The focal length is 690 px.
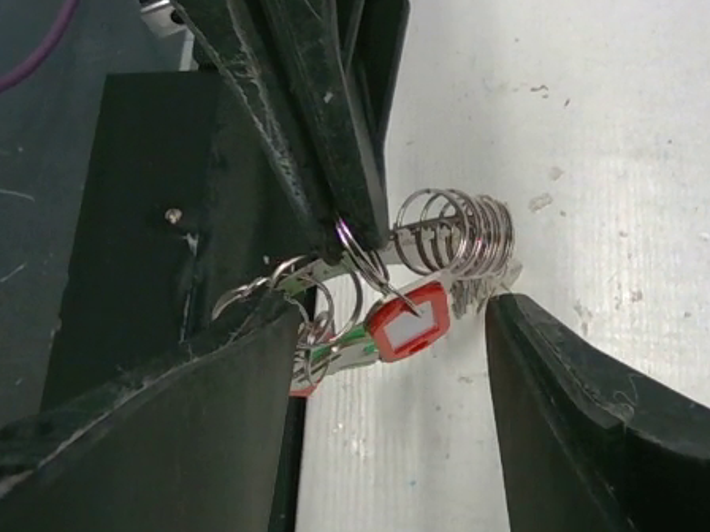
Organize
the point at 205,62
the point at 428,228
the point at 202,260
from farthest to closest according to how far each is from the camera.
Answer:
the point at 205,62 > the point at 202,260 > the point at 428,228

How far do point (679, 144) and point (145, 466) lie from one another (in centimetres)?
31.9

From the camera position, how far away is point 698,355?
297 mm

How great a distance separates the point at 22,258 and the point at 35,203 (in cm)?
3.2

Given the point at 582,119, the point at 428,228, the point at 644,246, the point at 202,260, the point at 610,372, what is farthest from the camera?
the point at 202,260

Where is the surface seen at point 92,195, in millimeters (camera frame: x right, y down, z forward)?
(-143, -39, 384)

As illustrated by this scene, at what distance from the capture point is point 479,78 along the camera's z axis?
0.35 m

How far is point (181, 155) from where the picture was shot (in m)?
0.38

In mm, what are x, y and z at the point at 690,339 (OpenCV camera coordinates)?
(150, 33, 299)

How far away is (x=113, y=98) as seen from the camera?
0.40 metres

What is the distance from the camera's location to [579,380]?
3.64 inches

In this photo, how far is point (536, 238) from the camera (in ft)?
1.07

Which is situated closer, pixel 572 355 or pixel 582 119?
pixel 572 355

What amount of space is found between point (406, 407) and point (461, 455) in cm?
3.2

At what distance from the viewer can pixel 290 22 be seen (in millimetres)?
129

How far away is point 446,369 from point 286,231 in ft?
0.35

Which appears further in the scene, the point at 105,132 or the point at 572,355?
the point at 105,132

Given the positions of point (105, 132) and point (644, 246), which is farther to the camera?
point (105, 132)

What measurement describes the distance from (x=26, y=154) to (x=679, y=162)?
35.5cm

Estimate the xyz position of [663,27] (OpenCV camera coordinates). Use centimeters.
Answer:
(16.0, -12.4, 34.0)

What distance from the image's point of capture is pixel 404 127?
0.36 metres

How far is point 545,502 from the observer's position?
9.5 cm
